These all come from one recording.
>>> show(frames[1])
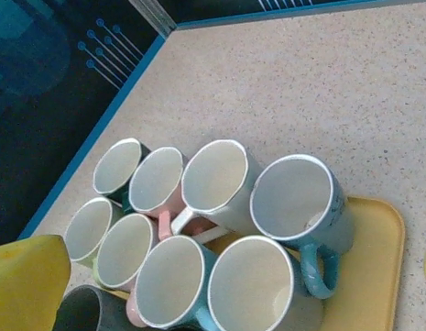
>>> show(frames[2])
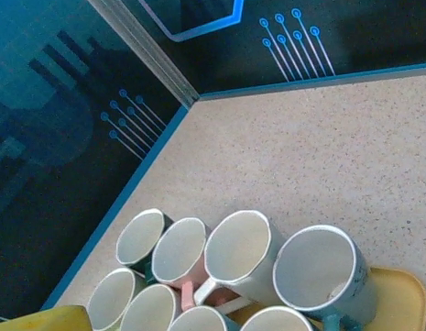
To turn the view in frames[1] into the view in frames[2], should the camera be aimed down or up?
up
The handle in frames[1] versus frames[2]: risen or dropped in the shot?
risen
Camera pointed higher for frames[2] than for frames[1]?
yes
